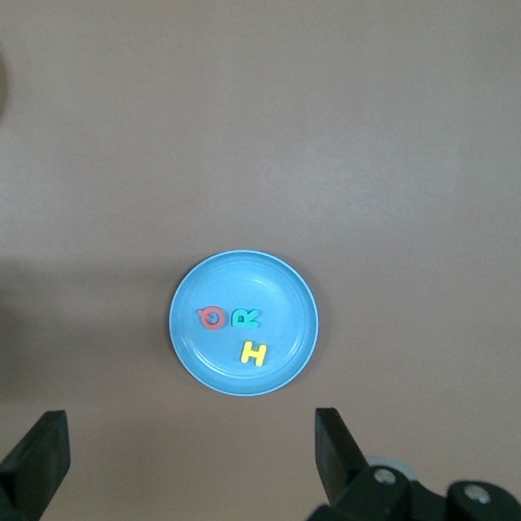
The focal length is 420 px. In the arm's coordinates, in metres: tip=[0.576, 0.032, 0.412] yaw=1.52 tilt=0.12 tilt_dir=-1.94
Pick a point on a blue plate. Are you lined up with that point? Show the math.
Blue plate: pixel (243, 309)
Where the gripper would land: (243, 282)
Offset right in the picture ≈ 0.000 m
Offset up in the picture ≈ -0.038 m
Picture right, in the arm's axes = (cos(yaw), sin(yaw)) = (cos(1.52), sin(1.52)) = (0.051, 0.999)
Picture up, in the arm's axes = (-sin(yaw), cos(yaw)) = (-0.999, 0.051)
Move = offset right * picture right + offset up * picture up = 0.000 * (0.051, 0.999) + (-0.038) * (-0.999, 0.051) = (0.038, -0.002) m
Target = tip + move = (0.576, 0.032) + (0.038, -0.002) = (0.614, 0.030) m
Length of the move = sqrt(0.038^2 + (-0.002)^2) = 0.038 m
Lined up (within 0.02 m)? 0.038 >= 0.02, so no
